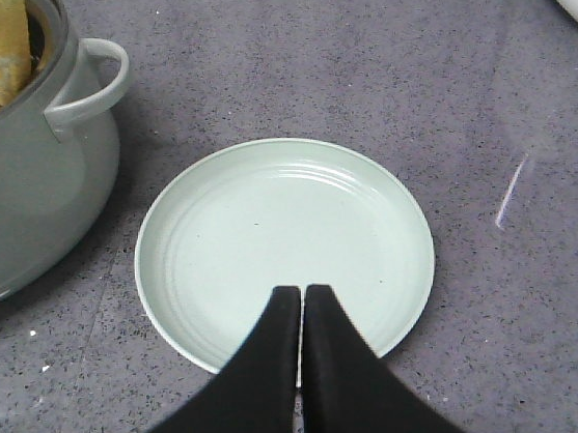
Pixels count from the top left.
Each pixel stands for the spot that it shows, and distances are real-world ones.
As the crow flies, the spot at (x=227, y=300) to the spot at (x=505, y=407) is 181 millimetres.
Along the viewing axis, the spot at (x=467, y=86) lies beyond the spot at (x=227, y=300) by 153 millimetres.
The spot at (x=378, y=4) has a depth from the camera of 594 millimetres.
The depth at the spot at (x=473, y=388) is 314 millimetres.
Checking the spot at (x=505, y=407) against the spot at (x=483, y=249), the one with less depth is the spot at (x=505, y=407).
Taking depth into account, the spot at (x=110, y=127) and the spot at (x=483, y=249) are 285 millimetres apart.
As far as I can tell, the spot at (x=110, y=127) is 375 millimetres from the camera.
